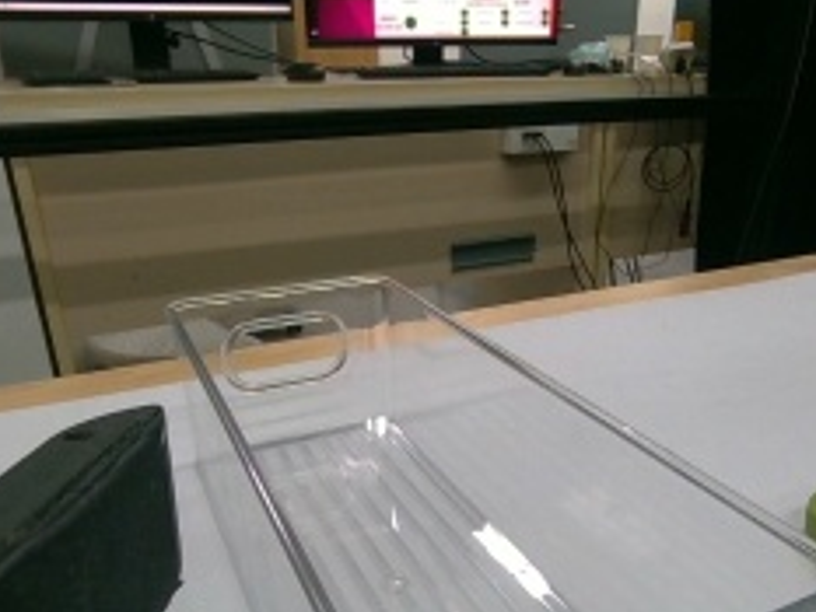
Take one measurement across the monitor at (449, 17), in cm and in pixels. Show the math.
Physical size ≈ 60.9 cm
Edge pixels: (306, 17), (558, 17)
Apparent size = 558 − 306 = 252 px
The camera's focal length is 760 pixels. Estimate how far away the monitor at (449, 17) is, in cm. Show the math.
Distance = focal length × physical size / apparent size = 760 × 60.9 / 252 = 183.7 cm
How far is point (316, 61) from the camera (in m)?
1.779
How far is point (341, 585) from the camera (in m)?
0.264
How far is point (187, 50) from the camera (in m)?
1.837
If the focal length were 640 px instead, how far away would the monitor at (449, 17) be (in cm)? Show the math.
Distance = focal length × physical size / apparent size = 640 × 60.9 / 252 = 154.7 cm
